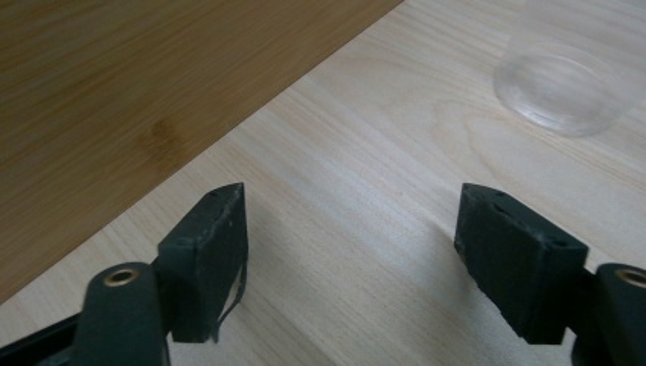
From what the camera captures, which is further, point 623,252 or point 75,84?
point 623,252

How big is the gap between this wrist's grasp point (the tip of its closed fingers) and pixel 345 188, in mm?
7

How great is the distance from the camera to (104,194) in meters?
0.103

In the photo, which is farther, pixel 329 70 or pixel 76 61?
pixel 329 70

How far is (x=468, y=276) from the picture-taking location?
0.100 m

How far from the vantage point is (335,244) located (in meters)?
0.106

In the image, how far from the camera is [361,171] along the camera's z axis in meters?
0.121

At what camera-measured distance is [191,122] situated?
11.3 cm

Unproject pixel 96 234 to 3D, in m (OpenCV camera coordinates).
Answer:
(-0.075, 0.017, 0.109)

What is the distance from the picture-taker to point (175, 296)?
0.062 m

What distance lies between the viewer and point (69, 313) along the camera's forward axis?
0.096 meters

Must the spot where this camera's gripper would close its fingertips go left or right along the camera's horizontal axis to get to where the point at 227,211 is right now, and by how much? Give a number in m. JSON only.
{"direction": "left", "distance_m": 0.031}

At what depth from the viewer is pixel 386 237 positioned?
4.24 inches

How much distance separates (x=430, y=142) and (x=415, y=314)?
0.064 metres

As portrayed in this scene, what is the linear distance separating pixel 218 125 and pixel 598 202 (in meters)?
0.136

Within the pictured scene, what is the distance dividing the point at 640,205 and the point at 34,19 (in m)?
0.176

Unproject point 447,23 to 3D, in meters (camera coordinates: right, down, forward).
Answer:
(0.063, -0.080, 0.165)

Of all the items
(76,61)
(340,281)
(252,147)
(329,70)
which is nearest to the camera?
(76,61)

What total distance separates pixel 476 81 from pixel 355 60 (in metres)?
0.054

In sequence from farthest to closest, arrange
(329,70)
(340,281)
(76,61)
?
1. (329,70)
2. (340,281)
3. (76,61)

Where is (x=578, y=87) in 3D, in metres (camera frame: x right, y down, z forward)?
(0.098, -0.036, 0.126)

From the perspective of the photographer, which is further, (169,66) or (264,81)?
(264,81)

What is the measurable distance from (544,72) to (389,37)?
0.068 m

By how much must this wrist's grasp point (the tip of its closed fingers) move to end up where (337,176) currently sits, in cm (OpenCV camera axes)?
(-0.3, -0.9, 0.7)

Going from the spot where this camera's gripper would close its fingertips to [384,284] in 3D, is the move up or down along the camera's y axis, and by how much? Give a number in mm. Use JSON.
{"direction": "down", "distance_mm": 24}

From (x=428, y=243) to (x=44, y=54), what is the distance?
111mm

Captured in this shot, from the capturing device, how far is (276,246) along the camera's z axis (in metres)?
0.106
